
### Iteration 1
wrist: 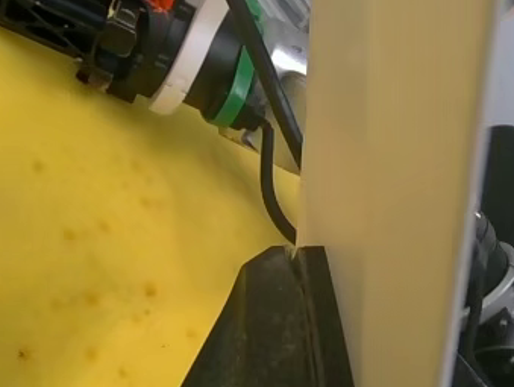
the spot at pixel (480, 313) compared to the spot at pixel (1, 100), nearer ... spot at pixel (1, 100)
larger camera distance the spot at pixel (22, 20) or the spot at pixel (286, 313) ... spot at pixel (22, 20)
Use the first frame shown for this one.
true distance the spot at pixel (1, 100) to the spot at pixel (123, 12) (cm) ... 6

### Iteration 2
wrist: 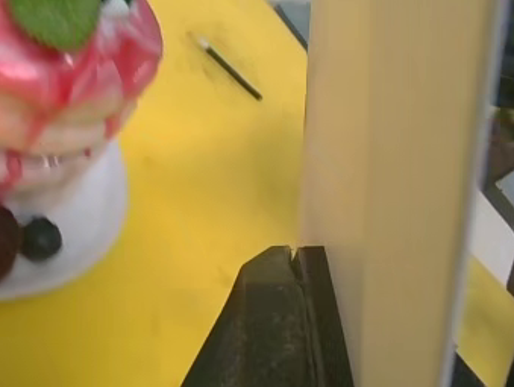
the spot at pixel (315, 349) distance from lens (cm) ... 6
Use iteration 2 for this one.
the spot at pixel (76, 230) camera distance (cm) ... 19
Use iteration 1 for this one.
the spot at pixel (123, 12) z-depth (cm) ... 24

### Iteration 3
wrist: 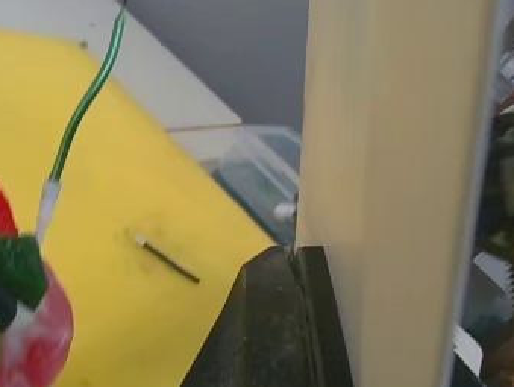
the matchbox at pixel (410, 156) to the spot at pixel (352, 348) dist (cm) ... 2

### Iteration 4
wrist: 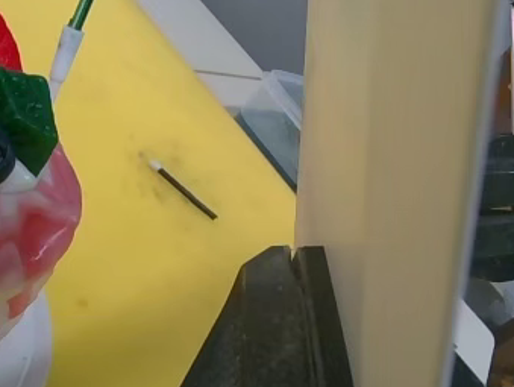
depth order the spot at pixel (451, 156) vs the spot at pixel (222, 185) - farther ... spot at pixel (222, 185)

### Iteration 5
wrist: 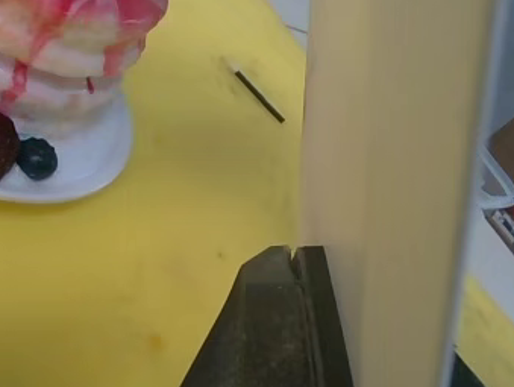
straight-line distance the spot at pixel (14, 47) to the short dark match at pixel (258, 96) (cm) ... 22
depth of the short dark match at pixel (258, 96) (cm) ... 38
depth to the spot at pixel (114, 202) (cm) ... 22
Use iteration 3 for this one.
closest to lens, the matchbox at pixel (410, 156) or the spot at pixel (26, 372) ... matchbox at pixel (410, 156)
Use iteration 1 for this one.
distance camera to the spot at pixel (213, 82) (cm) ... 26
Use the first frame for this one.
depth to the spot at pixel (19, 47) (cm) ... 25
